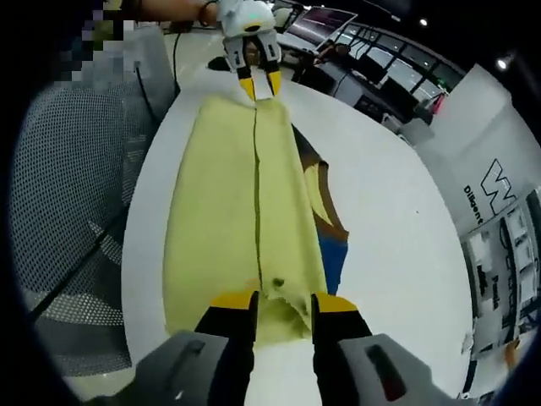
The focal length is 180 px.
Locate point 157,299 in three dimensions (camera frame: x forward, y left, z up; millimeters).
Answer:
(110, 104, -74)

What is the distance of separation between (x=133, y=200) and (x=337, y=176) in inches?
11.55

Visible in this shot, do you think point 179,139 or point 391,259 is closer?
point 179,139

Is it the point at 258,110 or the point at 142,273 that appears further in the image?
the point at 258,110

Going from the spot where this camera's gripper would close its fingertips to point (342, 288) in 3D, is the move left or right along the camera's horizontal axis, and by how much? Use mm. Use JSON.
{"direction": "right", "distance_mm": 61}

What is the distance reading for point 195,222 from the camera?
6.21 inches

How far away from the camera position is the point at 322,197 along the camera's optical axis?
24.2 centimetres

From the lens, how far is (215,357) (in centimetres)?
4.4

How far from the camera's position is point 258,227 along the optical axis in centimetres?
18.3

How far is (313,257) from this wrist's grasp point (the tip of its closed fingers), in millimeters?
61

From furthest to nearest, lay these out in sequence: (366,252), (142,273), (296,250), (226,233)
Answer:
(366,252) > (296,250) > (226,233) > (142,273)

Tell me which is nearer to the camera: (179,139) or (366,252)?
(179,139)

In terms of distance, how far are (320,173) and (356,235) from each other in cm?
10.7

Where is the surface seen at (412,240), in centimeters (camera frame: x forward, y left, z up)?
(30.8, -28.8, -6.4)

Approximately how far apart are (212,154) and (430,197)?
0.764m

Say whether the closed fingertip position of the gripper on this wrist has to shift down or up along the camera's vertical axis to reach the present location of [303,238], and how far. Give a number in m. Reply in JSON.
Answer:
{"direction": "up", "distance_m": 0.025}

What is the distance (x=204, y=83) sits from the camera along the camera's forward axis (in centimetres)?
29.1

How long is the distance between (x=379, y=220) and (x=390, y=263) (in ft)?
0.259

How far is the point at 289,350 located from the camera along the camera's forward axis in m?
0.131

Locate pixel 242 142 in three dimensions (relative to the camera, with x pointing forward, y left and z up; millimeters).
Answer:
(235, 55, 97)

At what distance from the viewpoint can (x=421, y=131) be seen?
1462mm

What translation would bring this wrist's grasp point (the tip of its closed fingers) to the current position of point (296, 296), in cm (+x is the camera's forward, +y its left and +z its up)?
(3.0, -0.3, -2.7)

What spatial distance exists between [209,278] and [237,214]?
0.235 feet

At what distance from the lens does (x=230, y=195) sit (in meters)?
0.188

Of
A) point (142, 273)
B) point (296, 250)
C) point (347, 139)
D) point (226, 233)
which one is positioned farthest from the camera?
point (347, 139)

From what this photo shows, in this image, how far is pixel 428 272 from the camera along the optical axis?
28.9cm

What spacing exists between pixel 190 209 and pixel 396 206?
1.277ft
